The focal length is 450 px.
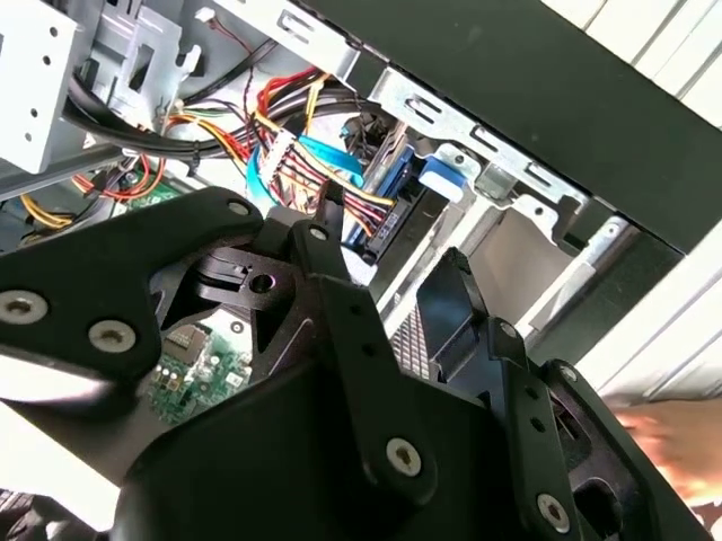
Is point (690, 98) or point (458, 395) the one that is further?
point (690, 98)

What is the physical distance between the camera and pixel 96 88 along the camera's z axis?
0.997 feet

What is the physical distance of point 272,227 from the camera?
0.364 ft

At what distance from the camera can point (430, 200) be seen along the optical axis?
0.173 metres

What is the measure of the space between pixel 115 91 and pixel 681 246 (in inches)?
11.40

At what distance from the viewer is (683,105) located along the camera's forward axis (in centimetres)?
13.5

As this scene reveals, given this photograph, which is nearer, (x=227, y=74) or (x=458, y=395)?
(x=458, y=395)

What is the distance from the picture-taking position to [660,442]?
13.76 inches

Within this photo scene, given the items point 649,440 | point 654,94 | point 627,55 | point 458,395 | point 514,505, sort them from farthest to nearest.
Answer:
point 649,440, point 627,55, point 654,94, point 458,395, point 514,505

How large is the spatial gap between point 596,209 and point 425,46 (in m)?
0.080

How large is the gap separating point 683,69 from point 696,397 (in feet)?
0.892

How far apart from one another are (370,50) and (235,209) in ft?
0.233

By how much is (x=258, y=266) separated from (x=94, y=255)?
0.035 meters

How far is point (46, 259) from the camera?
0.069 m

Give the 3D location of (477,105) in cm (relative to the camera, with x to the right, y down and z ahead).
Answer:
(3.7, -5.1, 13.9)

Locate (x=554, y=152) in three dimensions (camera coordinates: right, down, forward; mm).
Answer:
(63, -37, 143)

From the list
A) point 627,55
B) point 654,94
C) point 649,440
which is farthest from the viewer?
point 649,440

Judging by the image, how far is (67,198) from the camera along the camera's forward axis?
0.344 meters

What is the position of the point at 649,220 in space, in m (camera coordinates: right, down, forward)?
(0.098, -0.016, 0.149)

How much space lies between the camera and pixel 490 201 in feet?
0.553

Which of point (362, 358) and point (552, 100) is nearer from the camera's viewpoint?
point (362, 358)

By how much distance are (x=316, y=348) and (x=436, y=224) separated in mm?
106

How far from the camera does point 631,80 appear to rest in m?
0.133
